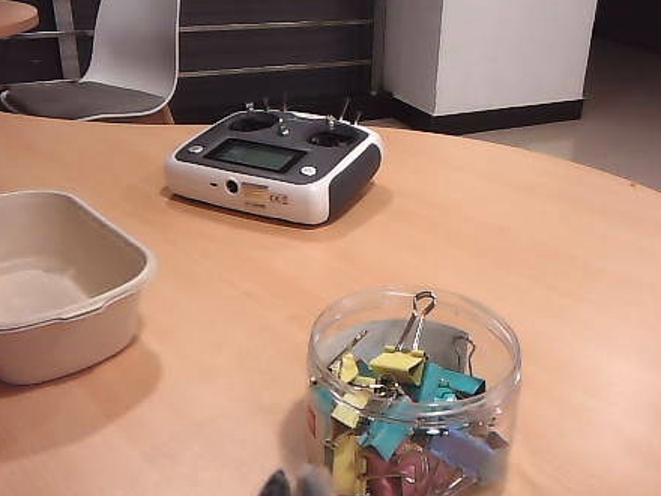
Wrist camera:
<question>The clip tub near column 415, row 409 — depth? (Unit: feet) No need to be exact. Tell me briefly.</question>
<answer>Around 1 ft.</answer>
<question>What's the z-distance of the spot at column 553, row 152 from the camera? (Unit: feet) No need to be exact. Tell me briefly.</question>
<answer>Estimated at 10 ft.</answer>
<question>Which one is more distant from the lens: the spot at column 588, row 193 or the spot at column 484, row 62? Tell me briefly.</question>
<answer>The spot at column 484, row 62 is farther.</answer>
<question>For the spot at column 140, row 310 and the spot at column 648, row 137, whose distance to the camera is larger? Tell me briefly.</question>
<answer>That's the spot at column 648, row 137.</answer>
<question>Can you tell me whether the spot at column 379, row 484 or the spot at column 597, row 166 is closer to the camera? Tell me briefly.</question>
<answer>The closer one is the spot at column 379, row 484.</answer>
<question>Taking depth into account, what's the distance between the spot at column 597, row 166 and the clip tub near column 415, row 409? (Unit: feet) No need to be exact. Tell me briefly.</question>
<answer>10 ft or so.</answer>
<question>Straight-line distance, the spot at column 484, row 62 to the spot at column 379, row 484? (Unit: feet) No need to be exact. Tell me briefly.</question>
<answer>It's about 11 ft.</answer>
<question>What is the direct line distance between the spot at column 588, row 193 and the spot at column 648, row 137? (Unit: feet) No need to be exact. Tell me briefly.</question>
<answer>It's about 10 ft.</answer>
